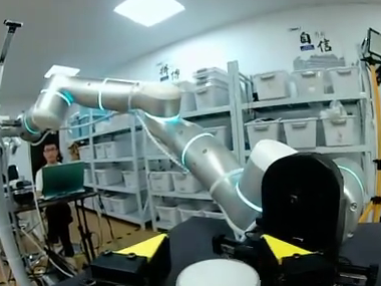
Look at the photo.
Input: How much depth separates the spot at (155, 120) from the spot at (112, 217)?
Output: Approximately 2.39 metres
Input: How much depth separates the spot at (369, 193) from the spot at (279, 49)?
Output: Approximately 0.71 metres
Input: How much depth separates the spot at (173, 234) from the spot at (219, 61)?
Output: Approximately 1.95 metres
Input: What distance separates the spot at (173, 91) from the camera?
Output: Approximately 0.58 metres
